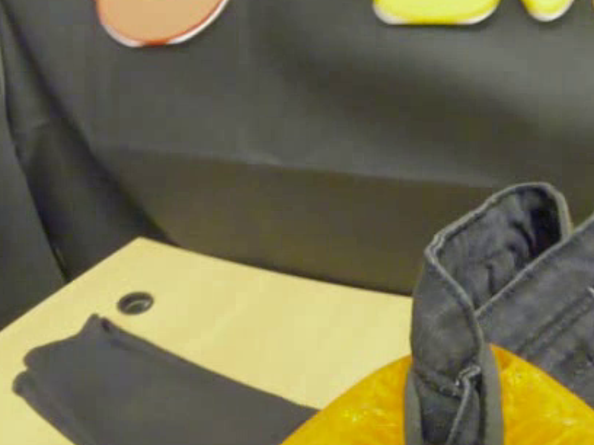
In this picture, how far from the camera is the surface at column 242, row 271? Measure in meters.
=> Its depth is about 0.682 m.
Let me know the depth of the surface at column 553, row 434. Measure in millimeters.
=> 85 mm from the camera.
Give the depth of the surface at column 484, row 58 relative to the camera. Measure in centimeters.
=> I'd say 36.9 cm.
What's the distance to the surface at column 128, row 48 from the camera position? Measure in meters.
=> The camera is 0.580 m from the surface at column 128, row 48.
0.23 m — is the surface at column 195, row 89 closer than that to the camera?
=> no
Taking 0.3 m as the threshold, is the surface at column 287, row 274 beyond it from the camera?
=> yes
